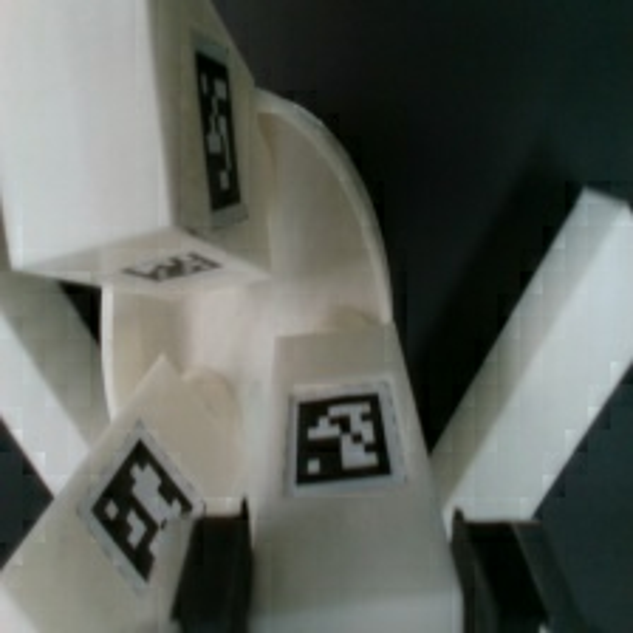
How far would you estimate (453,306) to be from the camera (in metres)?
0.16

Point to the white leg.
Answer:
[346,425]

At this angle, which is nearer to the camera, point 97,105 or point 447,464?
point 97,105

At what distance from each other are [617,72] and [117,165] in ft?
0.49

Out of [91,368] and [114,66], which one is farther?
[91,368]

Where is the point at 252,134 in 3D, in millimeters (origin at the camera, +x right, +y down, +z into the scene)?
(-21, -30, 135)

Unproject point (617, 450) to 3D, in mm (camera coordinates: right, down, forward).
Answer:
(107, 28, 162)

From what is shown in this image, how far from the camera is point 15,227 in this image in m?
0.09

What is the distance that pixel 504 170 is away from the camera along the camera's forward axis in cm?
15.5

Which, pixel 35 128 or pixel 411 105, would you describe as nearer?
pixel 35 128

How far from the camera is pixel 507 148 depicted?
154mm

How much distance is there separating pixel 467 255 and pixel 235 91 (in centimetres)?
8.8

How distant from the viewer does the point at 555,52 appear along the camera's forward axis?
14.8 cm

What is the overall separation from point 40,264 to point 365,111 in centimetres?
10.7

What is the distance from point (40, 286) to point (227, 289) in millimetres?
94

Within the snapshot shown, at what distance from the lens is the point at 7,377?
165mm

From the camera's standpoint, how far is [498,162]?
6.11 inches

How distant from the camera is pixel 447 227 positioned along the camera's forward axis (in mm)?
161
